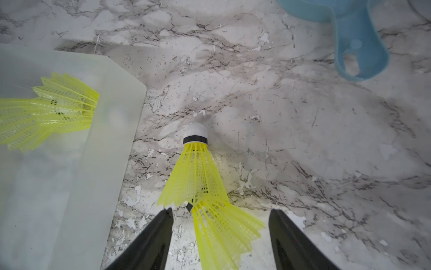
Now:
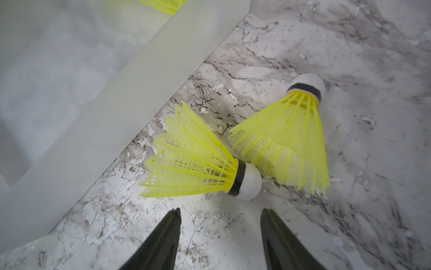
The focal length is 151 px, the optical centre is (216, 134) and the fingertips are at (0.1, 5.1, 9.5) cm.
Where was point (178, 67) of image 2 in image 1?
[112, 159]
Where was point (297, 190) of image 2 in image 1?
[233, 193]
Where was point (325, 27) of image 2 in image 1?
[200, 70]
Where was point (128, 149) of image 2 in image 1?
[111, 235]
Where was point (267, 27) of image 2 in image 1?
[163, 92]
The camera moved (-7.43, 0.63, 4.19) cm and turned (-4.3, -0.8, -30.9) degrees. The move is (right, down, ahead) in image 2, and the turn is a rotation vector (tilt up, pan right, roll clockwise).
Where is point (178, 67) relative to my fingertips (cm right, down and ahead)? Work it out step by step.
Same point in image 1: (112, 159)
Lens distortion: small
With the camera's turn undone = (112, 159) rotated by (4.3, 0.8, 30.9) degrees = (119, 92)
Parallax in x = 119 - 178 = -59 px
Pixels from centre = 119 - 216 = -97 px
Depth = (focal length × move right - pixels from centre × move ahead) / parallax = (151 × (-7.43) - (-97) × 4.19) / (-59) = (-1121.93 - (-406.43)) / (-59) = -715.5 / (-59) = 12.1 cm
Right of the camera ≈ -3.0 cm
Down from the camera ≈ -5.0 cm
Offset = (right, down, depth) - fingertips = (-3.0, -5.0, 12.1) - (0.1, 5.1, 9.5) = (-3.1, -10.1, 2.6) cm
Would closing now pinch that exact spot? no
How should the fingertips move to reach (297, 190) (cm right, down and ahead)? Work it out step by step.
Same point in image 1: (233, 193)
Lens distortion: small
With the camera's turn undone = (233, 193) rotated by (4.3, 0.8, 30.9) degrees = (206, 182)
Parallax in x = 206 - 297 = -91 px
Pixels from centre = 206 - 216 = -10 px
Depth = (focal length × move right - pixels from centre × move ahead) / parallax = (151 × (-7.43) - (-10) × 4.19) / (-91) = (-1121.93 - (-41.9)) / (-91) = -1080.03 / (-91) = 11.9 cm
Right of the camera ≈ 6.4 cm
Down from the camera ≈ 4.2 cm
Offset = (right, down, depth) - fingertips = (6.4, 4.2, 11.9) - (0.1, 5.1, 9.5) = (6.3, -0.9, 2.4) cm
Would closing now pinch that exact spot? no
